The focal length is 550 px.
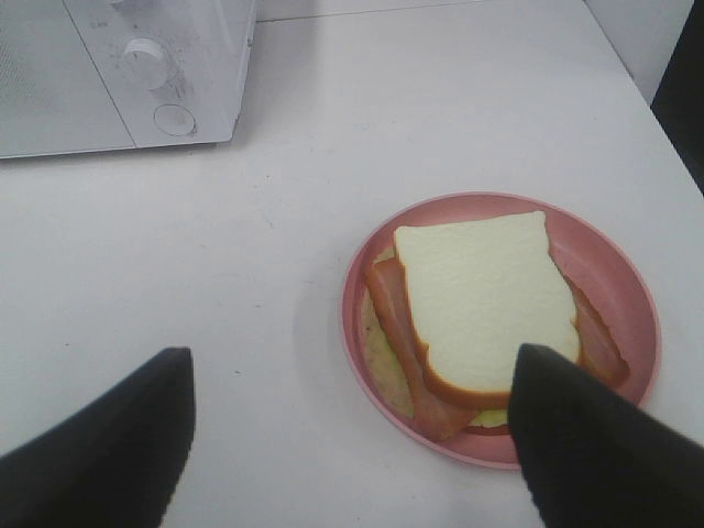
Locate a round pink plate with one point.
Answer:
(616,275)

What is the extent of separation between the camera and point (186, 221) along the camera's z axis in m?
0.484

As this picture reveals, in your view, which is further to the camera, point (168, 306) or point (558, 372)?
point (168, 306)

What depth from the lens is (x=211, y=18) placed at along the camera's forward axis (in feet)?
1.560

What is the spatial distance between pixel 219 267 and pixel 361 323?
0.133 metres

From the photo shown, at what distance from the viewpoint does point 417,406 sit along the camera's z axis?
0.340m

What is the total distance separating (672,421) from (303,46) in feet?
1.709

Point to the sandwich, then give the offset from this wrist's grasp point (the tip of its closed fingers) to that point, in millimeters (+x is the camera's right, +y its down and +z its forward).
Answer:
(479, 292), offset (83, 1, 239)

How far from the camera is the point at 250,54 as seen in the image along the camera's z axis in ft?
2.035

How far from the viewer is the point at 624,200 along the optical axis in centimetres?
46.1

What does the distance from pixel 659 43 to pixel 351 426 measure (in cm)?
47.2

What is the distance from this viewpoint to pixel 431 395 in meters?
0.334

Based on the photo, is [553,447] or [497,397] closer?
[553,447]

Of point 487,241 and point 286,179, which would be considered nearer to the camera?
point 487,241

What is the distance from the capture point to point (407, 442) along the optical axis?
34.9 centimetres

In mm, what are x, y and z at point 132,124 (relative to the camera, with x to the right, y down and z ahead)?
(-200, -108, 505)

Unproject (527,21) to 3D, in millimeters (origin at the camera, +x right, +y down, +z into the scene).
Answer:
(206, -259, 648)

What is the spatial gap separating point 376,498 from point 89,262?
302 mm

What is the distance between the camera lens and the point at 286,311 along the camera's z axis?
0.417m
